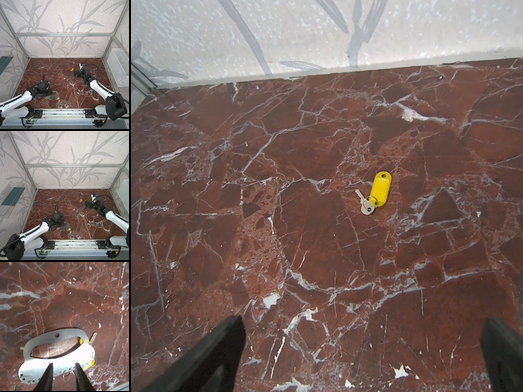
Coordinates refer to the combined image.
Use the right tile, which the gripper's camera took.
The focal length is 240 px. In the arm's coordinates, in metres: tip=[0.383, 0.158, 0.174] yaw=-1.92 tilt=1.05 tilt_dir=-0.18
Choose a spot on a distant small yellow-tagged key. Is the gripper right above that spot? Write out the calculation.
Distant small yellow-tagged key: at (381, 190)
Going straight down, the gripper lands at: (404, 341)
Error right in the picture ≈ -0.012 m
Error up in the picture ≈ 0.154 m
Picture right, in the arm's axes = (cos(yaw), sin(yaw)) = (cos(-1.92), sin(-1.92)) = (-0.342, -0.940)
Picture up, in the arm's axes = (-sin(yaw), cos(yaw)) = (0.940, -0.342)
Move = error right · picture right + error up · picture up = -0.012 · (-0.342, -0.940) + 0.154 · (0.940, -0.342) = (0.149, -0.041) m
Goal = tip + move = (0.383, 0.158) + (0.149, -0.041) = (0.532, 0.117) m
Length of the move = √(0.149² + (-0.041)²) = 0.155 m
Lined up (within 0.02 m)? 0.155 ≥ 0.02, so no
